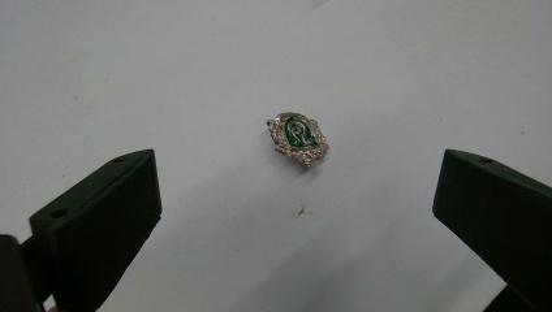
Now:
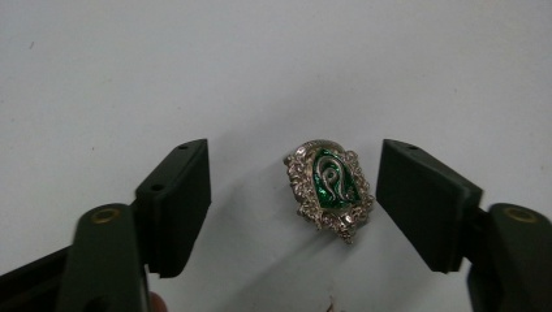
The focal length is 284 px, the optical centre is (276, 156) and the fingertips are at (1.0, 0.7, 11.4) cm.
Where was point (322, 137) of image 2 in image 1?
[292, 110]
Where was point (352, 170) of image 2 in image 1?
[312, 129]
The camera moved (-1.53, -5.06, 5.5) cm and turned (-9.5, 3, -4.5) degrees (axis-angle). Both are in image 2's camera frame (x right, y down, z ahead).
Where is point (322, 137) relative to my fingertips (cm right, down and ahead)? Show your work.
In image 1: (292, 110)
Lens distortion: small
With the camera's turn undone = (292, 110) rotated by (9.5, -3, 4.5) degrees = (283, 61)
Disparity in y = 61 - 137 = -76 px
Pixels from centre = 61 - 156 = -95 px
Depth = (focal length × move down - pixels from centre × move ahead) / disparity = (284 × (-5.06) - (-95) × 5.5) / (-76) = (-1437.04 - (-522.5)) / (-76) = -914.54 / (-76) = 12.0 cm
Right of the camera = (x - centre x) × depth / focal length = (322 - 276) × 12.0 / 284 = 1.9 cm
Down from the camera = (y - centre y) × depth / focal length = (137 - 156) × 12.0 / 284 = -0.8 cm
From the fingertips = (right, down, depth) - fingertips = (1.9, -0.8, 12.0) - (1.0, 0.7, 11.4) = (0.9, -1.5, 0.6) cm
Between the fingers? maybe
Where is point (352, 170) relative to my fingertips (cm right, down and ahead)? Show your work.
In image 1: (312, 129)
Lens distortion: small
With the camera's turn undone = (312, 129) rotated by (9.5, -3, 4.5) degrees = (302, 83)
Disparity in y = 83 - 170 = -87 px
Pixels from centre = 83 - 156 = -73 px
Depth = (focal length × move down - pixels from centre × move ahead) / disparity = (284 × (-5.06) - (-73) × 5.5) / (-87) = (-1437.04 - (-401.5)) / (-87) = -1035.54 / (-87) = 11.9 cm
Right of the camera = (x - centre x) × depth / focal length = (352 - 276) × 11.9 / 284 = 3.2 cm
Down from the camera = (y - centre y) × depth / focal length = (170 - 156) × 11.9 / 284 = 0.6 cm
From the fingertips = (right, down, depth) - fingertips = (3.2, 0.6, 11.9) - (1.0, 0.7, 11.4) = (2.2, -0.1, 0.5) cm
Between the fingers? maybe
